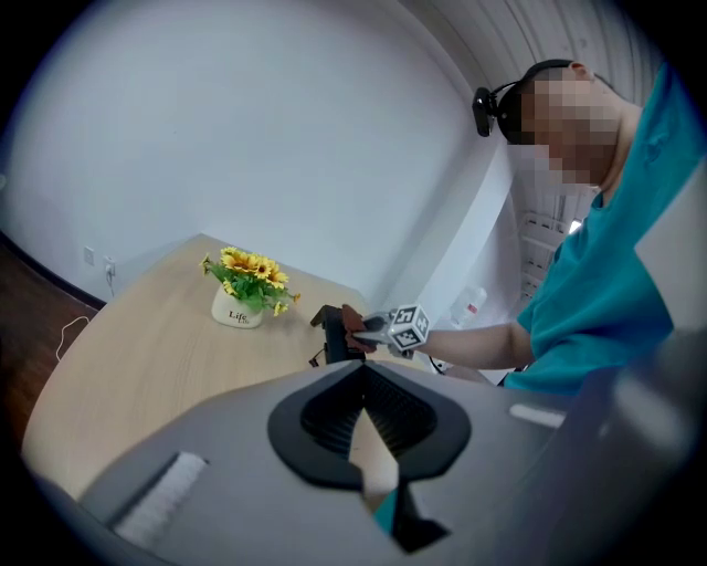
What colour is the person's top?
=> Teal
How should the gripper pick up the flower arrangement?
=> Grip it gently by its solid base and keep it upright, so the petals and leaves aren't crushed.
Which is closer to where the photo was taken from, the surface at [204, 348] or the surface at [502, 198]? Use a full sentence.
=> Between the surface at [204, 348] and the surface at [502, 198], the one that comes first in depth is the surface at [204, 348].
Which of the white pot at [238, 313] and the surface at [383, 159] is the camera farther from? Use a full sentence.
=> Comparing the surface at [383, 159] and the white pot at [238, 313], the more distant object is the surface at [383, 159].
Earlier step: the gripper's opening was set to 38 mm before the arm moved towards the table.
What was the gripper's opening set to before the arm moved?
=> 38 mm
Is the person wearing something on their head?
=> Yes, there is a black device strapped around their head.
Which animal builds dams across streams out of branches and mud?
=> Beavers build dams across streams using branches and mud.
